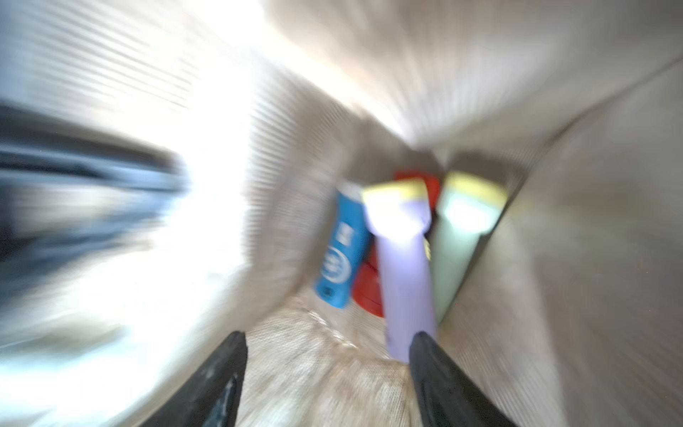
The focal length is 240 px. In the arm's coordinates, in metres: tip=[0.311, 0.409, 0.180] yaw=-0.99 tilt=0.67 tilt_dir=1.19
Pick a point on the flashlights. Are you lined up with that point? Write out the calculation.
Flashlights: pixel (402, 266)
Where the gripper would land if it went straight down: (382, 294)
Offset right in the image ≈ 0.015 m
Offset up in the image ≈ 0.021 m
Image right, in the arm's axes = (cos(yaw), sin(yaw)) = (cos(-0.99), sin(-0.99)) = (0.549, -0.836)
Image up, in the arm's axes = (-sin(yaw), cos(yaw)) = (0.836, 0.549)
Move = offset right × image right + offset up × image up = 0.015 × (0.549, -0.836) + 0.021 × (0.836, 0.549) = (0.026, -0.001) m
Target = tip + move = (0.311, 0.409) + (0.026, -0.001) = (0.337, 0.408) m
Distance to move = √(0.026² + (-0.001)²) = 0.026 m
Lined up (within 0.02 m)? 0.026 ≥ 0.02, so no
